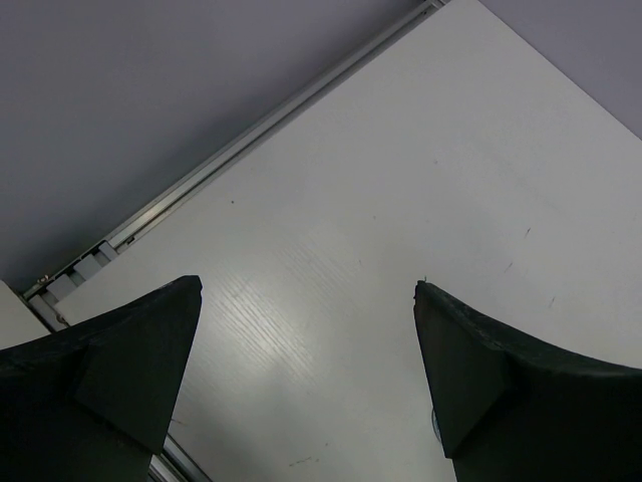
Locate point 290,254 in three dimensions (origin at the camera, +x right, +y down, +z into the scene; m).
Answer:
(-0.032, 0.010, 0.414)

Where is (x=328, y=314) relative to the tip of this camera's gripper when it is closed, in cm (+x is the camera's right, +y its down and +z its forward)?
(1.4, 5.4, 25.1)

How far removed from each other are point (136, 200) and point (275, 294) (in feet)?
0.614

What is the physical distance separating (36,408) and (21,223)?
337 millimetres

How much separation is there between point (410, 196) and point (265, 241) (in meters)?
0.179

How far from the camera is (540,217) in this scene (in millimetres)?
486

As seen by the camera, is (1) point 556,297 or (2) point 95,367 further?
(1) point 556,297

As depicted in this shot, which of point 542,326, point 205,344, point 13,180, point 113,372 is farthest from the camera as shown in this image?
point 542,326

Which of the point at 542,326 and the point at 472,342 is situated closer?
the point at 472,342

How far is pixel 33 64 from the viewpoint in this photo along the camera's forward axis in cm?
24.2

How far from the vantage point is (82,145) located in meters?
0.320

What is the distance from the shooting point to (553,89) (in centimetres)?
56.3

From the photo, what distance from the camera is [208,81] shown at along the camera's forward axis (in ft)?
1.258

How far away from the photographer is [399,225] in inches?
17.60

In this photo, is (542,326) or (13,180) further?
(542,326)

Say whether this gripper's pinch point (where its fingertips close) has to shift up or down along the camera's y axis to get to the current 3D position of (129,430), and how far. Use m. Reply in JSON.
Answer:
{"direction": "down", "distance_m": 0.030}

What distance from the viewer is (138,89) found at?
324 millimetres

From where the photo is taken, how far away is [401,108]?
50.0cm

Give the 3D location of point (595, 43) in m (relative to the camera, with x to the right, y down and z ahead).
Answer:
(0.377, -0.276, 0.536)

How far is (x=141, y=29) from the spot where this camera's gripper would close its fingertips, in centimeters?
25.2

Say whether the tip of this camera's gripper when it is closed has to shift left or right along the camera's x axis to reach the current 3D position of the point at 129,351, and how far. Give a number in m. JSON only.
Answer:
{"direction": "left", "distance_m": 0.041}

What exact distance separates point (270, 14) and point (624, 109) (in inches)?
20.58

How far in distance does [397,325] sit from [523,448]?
0.347 meters

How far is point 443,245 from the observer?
45.0 cm

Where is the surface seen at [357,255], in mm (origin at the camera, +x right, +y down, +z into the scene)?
(40, 12, 427)

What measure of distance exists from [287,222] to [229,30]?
0.624 feet

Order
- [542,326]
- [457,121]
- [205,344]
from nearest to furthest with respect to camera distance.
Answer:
[205,344]
[542,326]
[457,121]
